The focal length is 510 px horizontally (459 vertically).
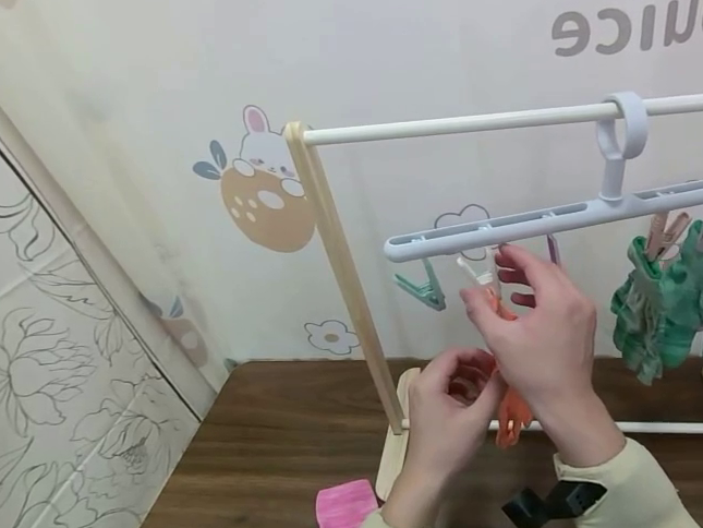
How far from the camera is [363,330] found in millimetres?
546

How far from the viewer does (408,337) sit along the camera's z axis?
2.503 ft

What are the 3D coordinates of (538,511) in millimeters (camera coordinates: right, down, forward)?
(131, 195, 333)

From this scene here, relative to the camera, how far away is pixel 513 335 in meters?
0.345

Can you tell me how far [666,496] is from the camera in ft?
0.974

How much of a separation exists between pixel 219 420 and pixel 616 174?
2.157 ft

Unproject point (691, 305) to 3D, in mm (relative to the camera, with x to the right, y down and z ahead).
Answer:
(348, 46, 470)

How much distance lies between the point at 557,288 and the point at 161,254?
54.8 cm

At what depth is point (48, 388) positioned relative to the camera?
55.3 centimetres

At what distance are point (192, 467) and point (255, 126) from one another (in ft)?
1.647

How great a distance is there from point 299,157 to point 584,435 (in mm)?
316

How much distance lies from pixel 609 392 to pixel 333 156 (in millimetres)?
483

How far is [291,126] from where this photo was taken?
41.8cm

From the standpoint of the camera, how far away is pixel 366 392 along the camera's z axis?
0.767 metres

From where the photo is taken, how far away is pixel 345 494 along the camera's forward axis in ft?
1.943

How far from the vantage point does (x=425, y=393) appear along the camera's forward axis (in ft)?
1.374

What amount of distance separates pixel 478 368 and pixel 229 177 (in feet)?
1.310

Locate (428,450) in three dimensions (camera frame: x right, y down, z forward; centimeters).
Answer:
(6.2, 16.7, 39.9)
